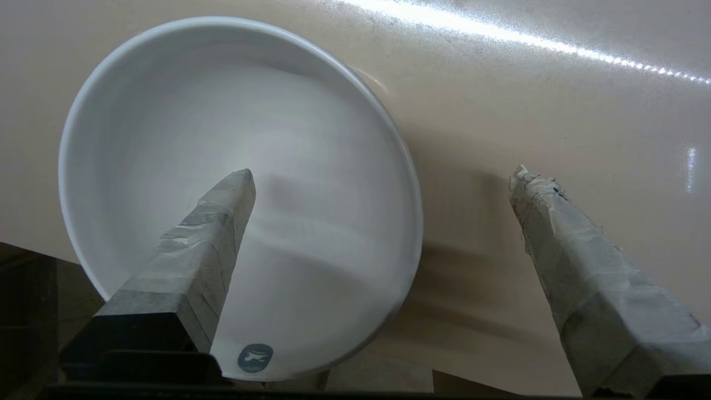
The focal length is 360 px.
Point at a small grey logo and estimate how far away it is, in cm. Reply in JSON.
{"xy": [255, 358], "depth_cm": 12.8}
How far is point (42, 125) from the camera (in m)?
0.163
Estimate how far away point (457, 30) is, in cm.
13.5
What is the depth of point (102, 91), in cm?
10.2
